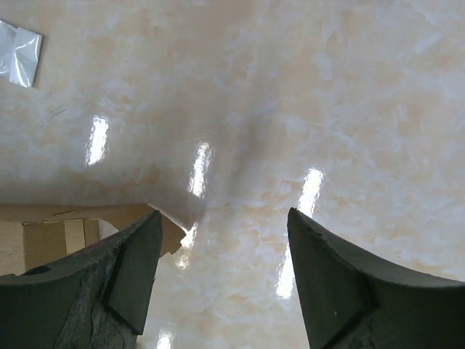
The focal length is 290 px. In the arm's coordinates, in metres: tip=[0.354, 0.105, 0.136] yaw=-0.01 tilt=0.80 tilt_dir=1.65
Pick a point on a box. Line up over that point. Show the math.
Box: pixel (39, 234)
Going straight down, the gripper lands at: (238, 188)
Gap right in the image ≈ -0.143 m
Gap up in the image ≈ -0.028 m
Image right, in the arm's axes = (cos(yaw), sin(yaw)) = (cos(-0.01), sin(-0.01)) = (1.000, -0.010)
Image up, in the arm's axes = (-sin(yaw), cos(yaw)) = (0.010, 1.000)
Move = gap right × image right + gap up × image up = -0.143 × (1.000, -0.010) + (-0.028) × (0.010, 1.000) = (-0.143, -0.027) m
Goal = tip + move = (0.354, 0.105) + (-0.143, -0.027) = (0.211, 0.078) m
Length of the move = √((-0.143)² + (-0.027)²) = 0.146 m
Lined up already (within 0.02 m)? 0.146 ≥ 0.02, so no
